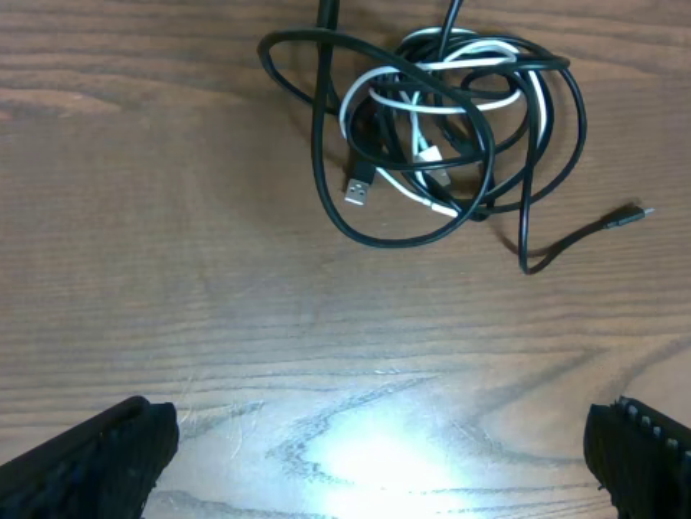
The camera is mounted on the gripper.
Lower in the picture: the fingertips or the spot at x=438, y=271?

the fingertips

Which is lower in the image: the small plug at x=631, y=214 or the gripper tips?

the gripper tips

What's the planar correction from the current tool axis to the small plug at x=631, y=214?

right: 163mm / down: 36mm

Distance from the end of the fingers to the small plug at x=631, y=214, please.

275mm

